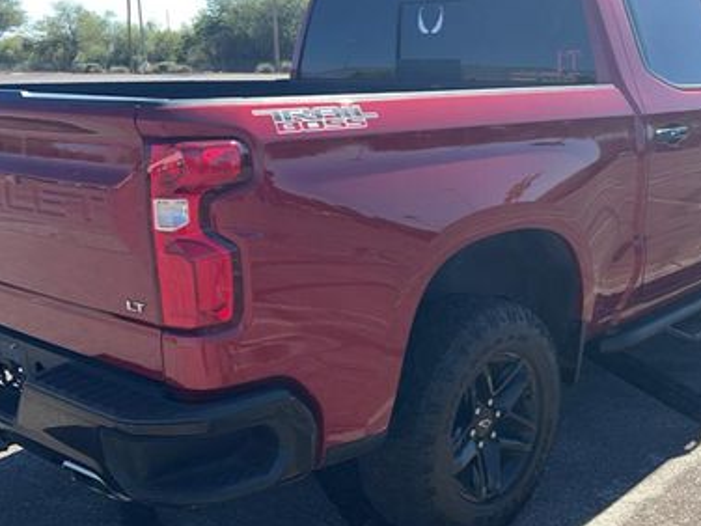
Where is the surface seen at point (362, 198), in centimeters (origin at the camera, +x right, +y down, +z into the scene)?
(3, -17, 246)

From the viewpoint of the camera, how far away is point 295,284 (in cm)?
236

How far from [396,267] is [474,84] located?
1.67 meters

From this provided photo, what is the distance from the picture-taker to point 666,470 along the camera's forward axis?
3.60 meters

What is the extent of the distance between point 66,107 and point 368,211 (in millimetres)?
809

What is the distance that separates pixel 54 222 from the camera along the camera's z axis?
252 cm

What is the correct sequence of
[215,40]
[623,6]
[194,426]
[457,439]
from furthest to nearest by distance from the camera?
[215,40] > [623,6] > [457,439] > [194,426]

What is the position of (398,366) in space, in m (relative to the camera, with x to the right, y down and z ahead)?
(0.14, 0.30, 2.69)

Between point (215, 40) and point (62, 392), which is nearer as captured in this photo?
point (62, 392)

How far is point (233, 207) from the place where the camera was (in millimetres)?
2220

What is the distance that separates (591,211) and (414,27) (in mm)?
1428

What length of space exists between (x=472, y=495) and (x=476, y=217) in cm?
97

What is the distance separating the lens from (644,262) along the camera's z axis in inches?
146

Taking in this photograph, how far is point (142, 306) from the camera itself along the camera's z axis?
2344 mm

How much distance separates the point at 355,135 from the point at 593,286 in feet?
4.65

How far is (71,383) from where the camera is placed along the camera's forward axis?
2.49 metres

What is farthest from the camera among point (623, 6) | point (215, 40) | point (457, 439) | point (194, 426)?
point (215, 40)

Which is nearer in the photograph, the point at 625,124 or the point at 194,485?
the point at 194,485

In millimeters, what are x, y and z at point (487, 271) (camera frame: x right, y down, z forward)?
(522, 32, 3443)

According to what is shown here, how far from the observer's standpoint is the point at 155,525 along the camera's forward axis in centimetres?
339

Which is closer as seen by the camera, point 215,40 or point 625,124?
point 625,124

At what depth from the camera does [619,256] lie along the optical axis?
3.55 m

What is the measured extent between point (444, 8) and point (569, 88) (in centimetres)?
106
